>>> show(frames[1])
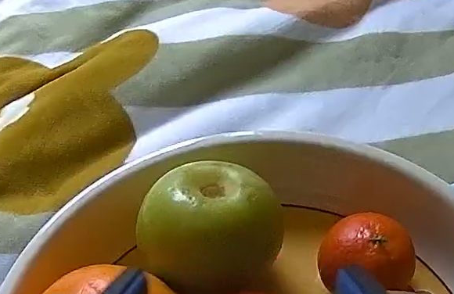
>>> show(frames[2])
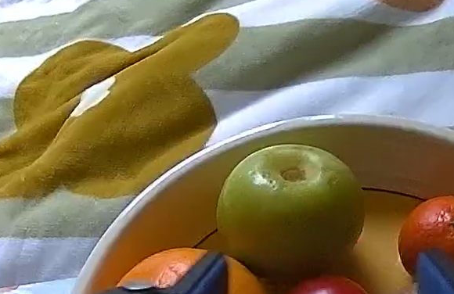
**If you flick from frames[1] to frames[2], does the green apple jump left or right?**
right

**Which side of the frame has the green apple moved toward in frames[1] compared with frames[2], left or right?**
left

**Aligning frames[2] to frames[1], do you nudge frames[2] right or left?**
left

